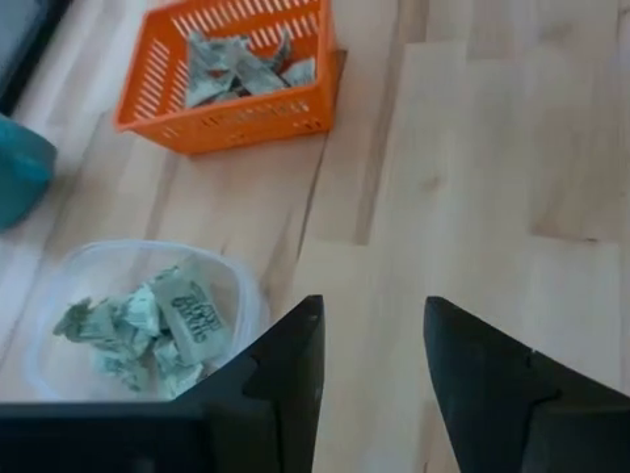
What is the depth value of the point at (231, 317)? Roughly 27.0 cm
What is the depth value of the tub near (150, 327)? Roughly 25.7 cm
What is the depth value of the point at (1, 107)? Roughly 44.5 cm
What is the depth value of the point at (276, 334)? Roughly 8.2 cm
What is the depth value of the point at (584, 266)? Roughly 20.8 cm
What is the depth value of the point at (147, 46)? Roughly 32.5 cm
